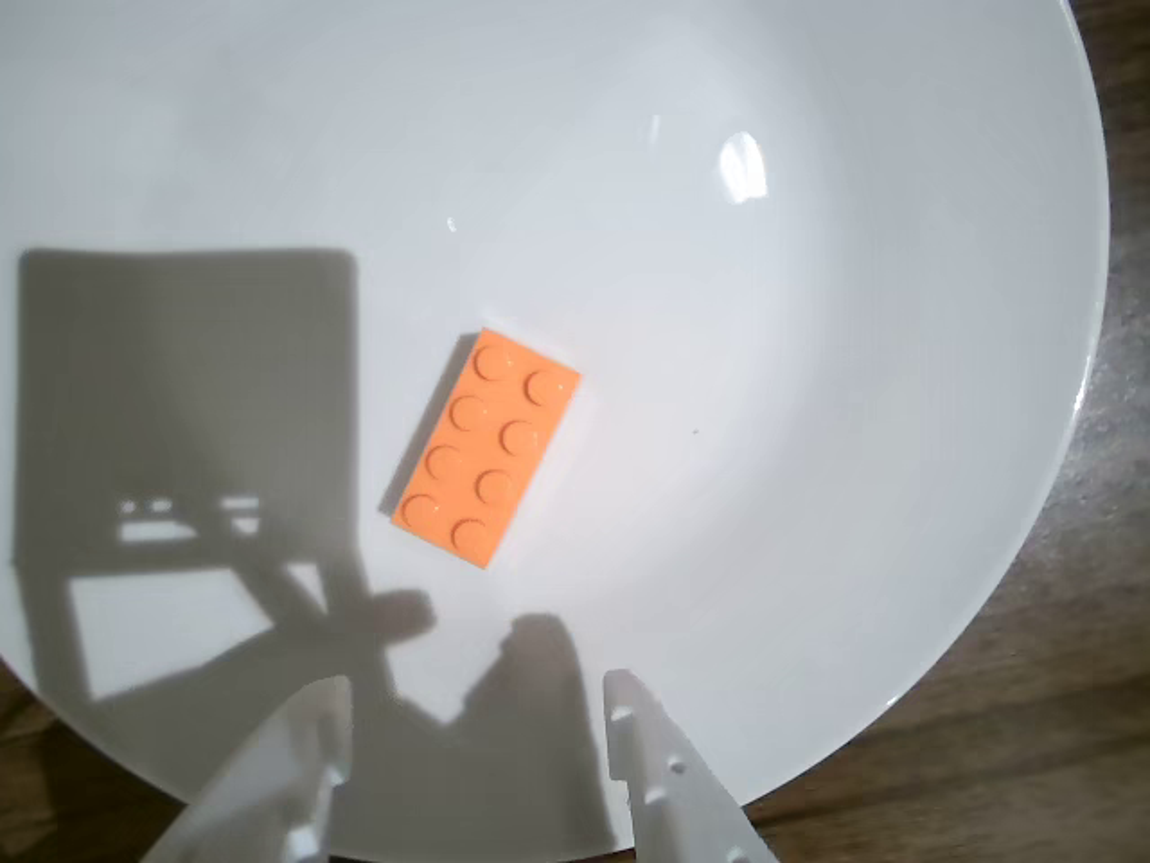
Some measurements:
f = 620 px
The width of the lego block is 1.9 centimetres.
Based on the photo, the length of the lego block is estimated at 3.7 centimetres.
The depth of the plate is 10.8 centimetres.
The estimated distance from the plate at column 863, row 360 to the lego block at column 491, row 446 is 6.6 centimetres.
